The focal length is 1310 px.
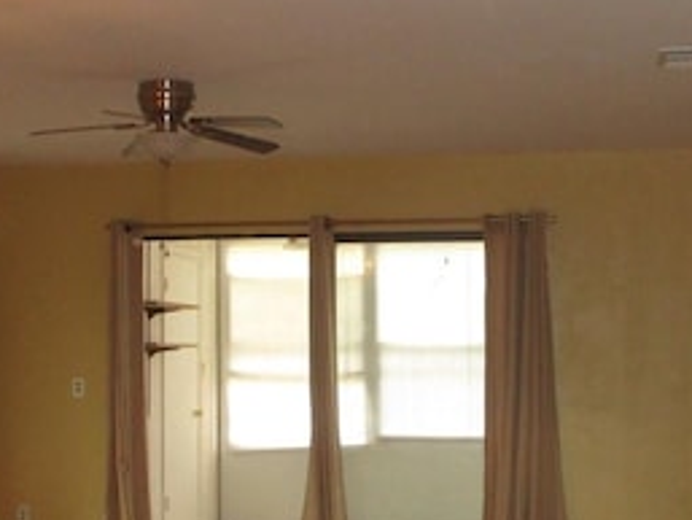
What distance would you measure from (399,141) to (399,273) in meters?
2.26

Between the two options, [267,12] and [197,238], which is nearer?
[267,12]

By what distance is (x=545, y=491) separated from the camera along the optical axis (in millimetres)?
7252

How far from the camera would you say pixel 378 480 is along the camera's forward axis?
30.1 feet

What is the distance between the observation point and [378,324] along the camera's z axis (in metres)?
9.19

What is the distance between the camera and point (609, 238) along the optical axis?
743cm

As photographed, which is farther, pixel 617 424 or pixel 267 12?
pixel 617 424

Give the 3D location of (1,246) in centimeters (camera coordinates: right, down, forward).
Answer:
(-212, -8, 809)

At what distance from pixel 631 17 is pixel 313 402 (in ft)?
12.0

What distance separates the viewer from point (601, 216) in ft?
24.4

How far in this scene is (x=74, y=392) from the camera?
26.1ft

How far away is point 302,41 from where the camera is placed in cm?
472

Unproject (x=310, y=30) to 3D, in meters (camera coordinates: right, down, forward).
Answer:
(-0.12, -0.78, 4.56)

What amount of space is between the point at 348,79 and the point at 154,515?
3.96 meters

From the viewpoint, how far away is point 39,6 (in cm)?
421

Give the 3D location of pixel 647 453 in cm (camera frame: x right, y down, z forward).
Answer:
(172, 111, 735)

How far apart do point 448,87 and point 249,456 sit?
484 centimetres

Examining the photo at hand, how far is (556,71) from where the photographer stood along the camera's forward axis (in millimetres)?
5230

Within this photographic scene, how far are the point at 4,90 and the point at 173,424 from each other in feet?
12.1

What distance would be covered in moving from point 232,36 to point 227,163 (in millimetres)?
3201
